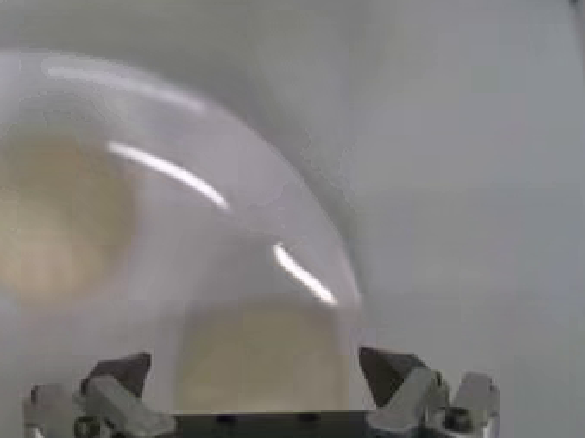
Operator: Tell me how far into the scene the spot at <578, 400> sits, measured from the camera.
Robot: Estimated at 354 millimetres.
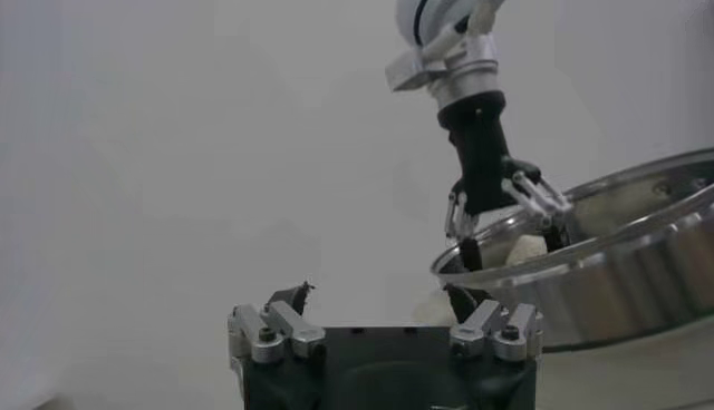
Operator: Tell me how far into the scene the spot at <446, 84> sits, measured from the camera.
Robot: Estimated at 342 millimetres.
